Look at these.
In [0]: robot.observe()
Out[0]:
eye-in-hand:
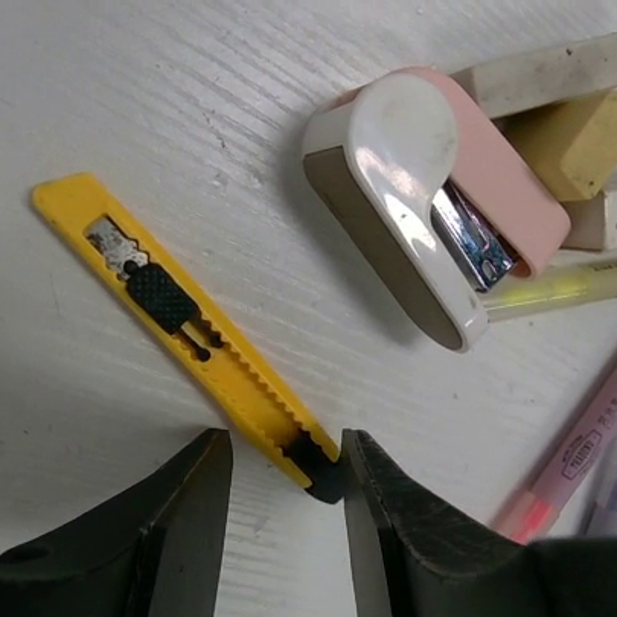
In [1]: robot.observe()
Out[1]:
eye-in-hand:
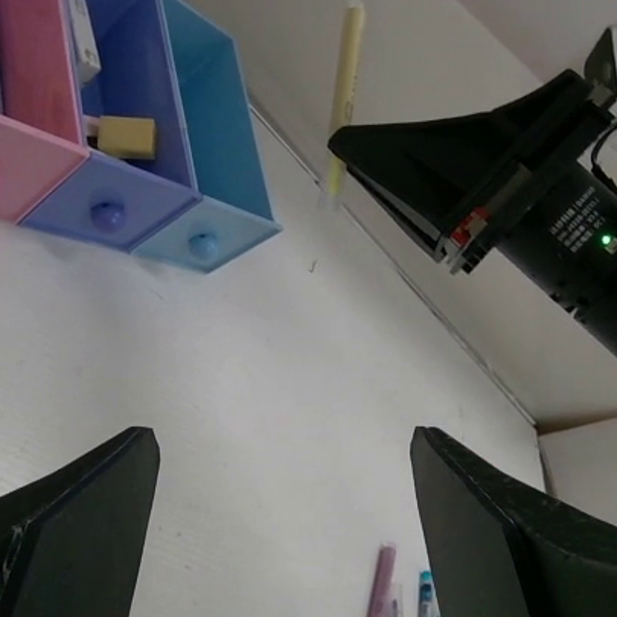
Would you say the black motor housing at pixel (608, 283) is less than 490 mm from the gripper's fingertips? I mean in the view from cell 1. Yes.
